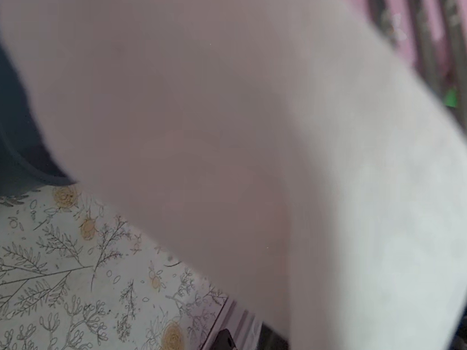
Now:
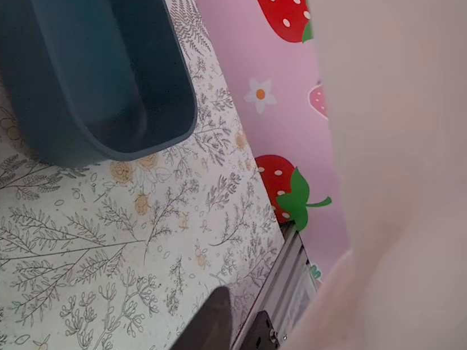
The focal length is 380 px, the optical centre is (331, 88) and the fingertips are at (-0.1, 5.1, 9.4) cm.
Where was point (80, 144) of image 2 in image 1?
[13, 169]
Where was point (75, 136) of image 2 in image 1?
[6, 161]
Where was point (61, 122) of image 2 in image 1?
out of view
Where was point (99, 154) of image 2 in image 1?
[34, 178]
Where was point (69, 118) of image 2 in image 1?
out of view
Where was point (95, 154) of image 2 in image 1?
[30, 180]
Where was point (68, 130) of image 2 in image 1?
out of view
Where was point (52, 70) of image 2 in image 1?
out of view
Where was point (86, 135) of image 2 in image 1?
[16, 158]
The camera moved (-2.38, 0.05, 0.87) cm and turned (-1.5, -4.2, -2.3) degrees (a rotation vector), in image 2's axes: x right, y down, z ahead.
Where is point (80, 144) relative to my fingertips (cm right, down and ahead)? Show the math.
In image 1: (13, 169)
Lens distortion: small
With the camera's turn undone = (13, 169) rotated by (1.5, 4.2, 2.3) degrees = (56, 143)
Parallax in x = 56 - 80 = -24 px
Pixels from centre = 56 - 331 = -275 px
Depth = (focal length × move right - pixels from centre × move ahead) / parallax = (380 × (-2.38) - (-275) × 0.87) / (-24) = (-904.4 - (-239.25)) / (-24) = -665.15 / (-24) = 27.7 cm
Right of the camera ≈ -18.2 cm
Down from the camera ≈ 3.8 cm
From the fingertips = (right, down, depth) - fingertips = (-18.2, 3.8, 27.7) - (-0.1, 5.1, 9.4) = (-18.1, -1.3, 18.3) cm
Between the fingers? no
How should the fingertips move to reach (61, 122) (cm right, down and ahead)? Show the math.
In image 1: out of view, so can't triangulate
Depth ≈ 27.3 cm
Right of the camera ≈ -19.3 cm
Down from the camera ≈ 2.2 cm
From the fingertips = (right, down, depth) - fingertips = (-19.3, 2.2, 27.3) - (-0.1, 5.1, 9.4) = (-19.2, -2.9, 17.9) cm
Between the fingers? no
